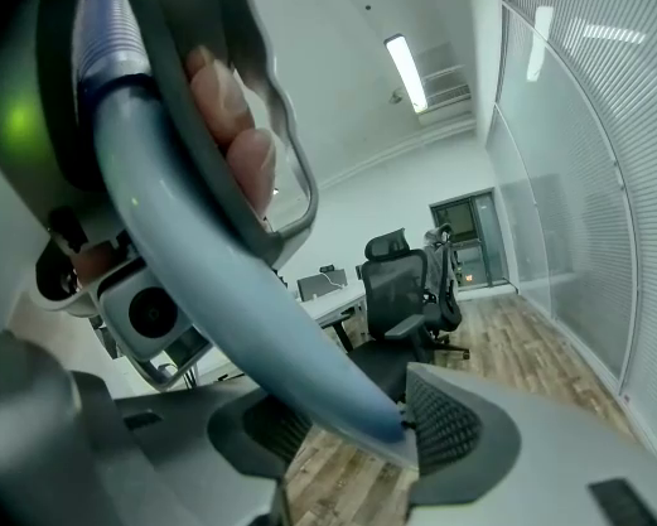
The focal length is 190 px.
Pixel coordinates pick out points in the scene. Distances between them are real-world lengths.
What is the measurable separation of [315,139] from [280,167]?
0.984 meters

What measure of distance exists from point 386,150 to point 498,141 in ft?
6.695

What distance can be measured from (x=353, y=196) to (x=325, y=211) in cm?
80.5

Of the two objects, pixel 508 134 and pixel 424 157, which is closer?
pixel 508 134

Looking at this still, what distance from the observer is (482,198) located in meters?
2.879

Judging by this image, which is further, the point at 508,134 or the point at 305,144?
the point at 305,144

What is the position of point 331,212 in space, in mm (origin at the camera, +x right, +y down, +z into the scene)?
(45, -1199, 4505)

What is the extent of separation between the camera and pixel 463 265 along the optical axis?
330.2cm

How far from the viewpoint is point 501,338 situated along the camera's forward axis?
1412 mm

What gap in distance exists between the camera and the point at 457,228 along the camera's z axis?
3.247 metres

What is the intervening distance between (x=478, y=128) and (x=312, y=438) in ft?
14.917

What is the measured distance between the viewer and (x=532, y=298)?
5.559ft

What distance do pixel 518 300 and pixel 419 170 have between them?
2918 mm

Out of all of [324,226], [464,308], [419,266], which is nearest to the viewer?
[419,266]

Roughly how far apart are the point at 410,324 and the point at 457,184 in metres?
3.389

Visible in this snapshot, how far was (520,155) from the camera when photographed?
129.2 cm

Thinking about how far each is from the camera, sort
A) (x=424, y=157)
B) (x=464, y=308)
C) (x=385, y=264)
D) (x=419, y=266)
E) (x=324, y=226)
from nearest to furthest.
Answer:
(x=419, y=266) < (x=385, y=264) < (x=464, y=308) < (x=424, y=157) < (x=324, y=226)

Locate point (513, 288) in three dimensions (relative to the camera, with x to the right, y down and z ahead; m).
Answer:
(3.273, 0.415, 2.441)

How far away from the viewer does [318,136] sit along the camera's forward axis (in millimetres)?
3405

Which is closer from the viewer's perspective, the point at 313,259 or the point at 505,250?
the point at 505,250

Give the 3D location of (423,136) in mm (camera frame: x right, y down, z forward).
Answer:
(1630, -2338, 2875)

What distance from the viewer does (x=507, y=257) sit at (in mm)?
2670

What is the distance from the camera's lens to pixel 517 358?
1.033 metres
